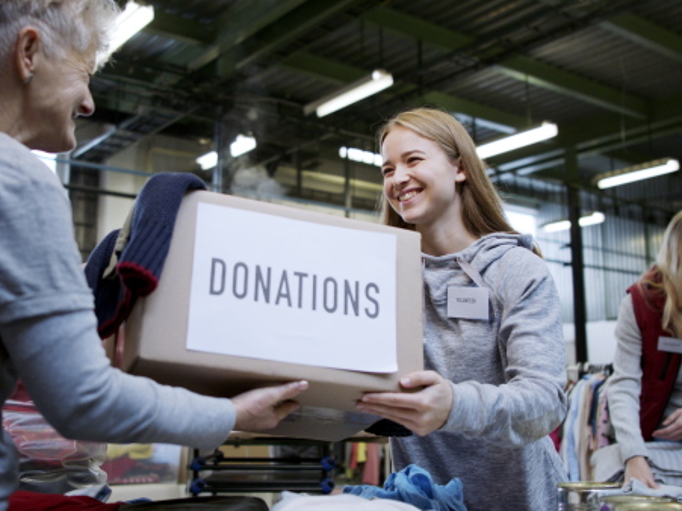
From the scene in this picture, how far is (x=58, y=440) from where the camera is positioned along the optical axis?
139cm

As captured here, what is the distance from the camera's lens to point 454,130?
4.91 ft

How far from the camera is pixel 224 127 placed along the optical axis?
26.6ft

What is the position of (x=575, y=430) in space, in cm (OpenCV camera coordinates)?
(126, 94, 412)

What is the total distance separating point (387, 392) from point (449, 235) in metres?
0.61

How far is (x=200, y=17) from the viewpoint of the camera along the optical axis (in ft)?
24.8

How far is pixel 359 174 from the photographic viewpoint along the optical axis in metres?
9.24

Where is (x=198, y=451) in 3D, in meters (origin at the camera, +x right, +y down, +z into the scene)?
(-0.60, 0.82, 3.23)

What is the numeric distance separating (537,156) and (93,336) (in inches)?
420

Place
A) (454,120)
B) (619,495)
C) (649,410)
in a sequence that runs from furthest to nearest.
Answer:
(649,410) → (454,120) → (619,495)

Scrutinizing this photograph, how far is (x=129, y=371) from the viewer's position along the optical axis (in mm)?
857

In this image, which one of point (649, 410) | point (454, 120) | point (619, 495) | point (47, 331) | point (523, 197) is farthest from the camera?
point (523, 197)

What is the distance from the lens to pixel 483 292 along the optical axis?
1.28 metres

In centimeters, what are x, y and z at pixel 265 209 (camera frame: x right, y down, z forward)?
(-9, -5, 90)

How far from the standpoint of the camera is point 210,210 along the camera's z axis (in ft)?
2.91

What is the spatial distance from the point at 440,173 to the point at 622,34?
751cm

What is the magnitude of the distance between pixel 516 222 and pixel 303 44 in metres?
5.53

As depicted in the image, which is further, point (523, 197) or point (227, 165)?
point (523, 197)

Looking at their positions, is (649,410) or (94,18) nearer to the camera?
(94,18)

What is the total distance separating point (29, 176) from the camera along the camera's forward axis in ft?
2.42

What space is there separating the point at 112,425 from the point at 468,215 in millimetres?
927

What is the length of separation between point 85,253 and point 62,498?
7159 mm
